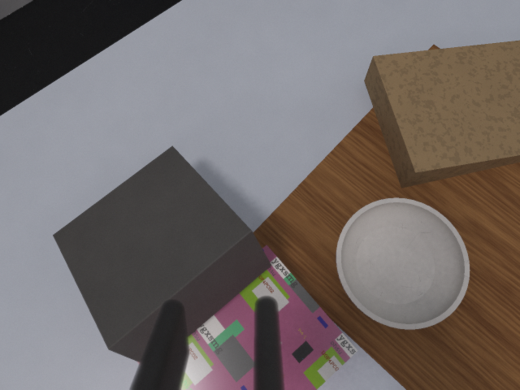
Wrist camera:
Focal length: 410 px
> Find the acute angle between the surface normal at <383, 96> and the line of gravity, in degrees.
89
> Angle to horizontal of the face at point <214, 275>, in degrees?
70
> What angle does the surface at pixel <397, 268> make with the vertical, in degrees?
90
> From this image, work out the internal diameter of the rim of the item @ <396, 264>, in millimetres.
76
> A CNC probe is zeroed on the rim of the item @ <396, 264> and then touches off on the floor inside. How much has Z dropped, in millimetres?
16
